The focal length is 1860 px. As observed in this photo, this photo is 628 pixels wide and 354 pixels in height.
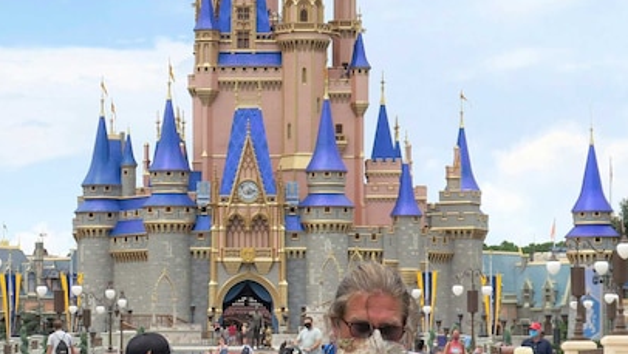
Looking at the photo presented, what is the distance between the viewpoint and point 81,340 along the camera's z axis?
66652mm

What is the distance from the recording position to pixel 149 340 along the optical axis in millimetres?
7064

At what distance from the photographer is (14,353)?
231 ft

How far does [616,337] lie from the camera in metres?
41.7
